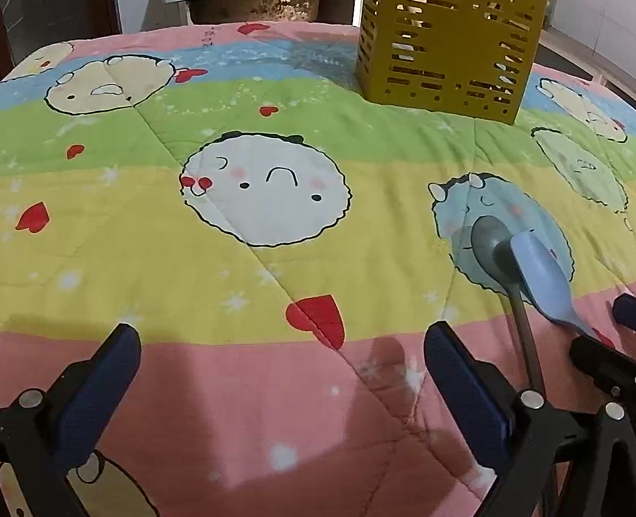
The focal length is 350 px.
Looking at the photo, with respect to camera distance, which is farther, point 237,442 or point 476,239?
point 476,239

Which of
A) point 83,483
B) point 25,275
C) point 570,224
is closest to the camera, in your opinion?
point 83,483

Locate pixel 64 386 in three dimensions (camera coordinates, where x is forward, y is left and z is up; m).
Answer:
(0.066, 0.062, -0.034)

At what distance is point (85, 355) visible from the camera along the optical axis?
0.11m

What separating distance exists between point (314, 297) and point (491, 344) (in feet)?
0.27

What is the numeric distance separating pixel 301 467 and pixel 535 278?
0.14 meters

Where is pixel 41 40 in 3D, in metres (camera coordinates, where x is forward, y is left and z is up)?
(0.891, 1.151, 0.913)

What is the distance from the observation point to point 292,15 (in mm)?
926

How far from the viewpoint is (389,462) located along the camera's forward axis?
4.16 inches

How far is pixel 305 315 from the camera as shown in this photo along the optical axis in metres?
0.14

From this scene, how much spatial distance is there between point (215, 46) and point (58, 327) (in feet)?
1.09

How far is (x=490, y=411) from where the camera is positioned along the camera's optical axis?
72mm

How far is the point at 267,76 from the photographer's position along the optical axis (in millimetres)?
271

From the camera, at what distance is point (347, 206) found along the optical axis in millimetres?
182

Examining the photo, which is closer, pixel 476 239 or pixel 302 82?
pixel 476 239

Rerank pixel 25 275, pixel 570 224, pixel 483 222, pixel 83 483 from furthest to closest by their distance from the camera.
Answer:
pixel 570 224
pixel 483 222
pixel 25 275
pixel 83 483

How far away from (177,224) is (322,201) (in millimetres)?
76

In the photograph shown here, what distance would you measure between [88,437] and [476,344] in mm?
145

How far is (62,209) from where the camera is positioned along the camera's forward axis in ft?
0.51

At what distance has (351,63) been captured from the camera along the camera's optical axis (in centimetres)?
30.8

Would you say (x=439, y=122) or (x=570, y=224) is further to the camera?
(x=439, y=122)

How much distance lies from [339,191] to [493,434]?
147 mm

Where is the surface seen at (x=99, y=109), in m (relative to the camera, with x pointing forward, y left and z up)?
(0.221, 0.176, 0.119)
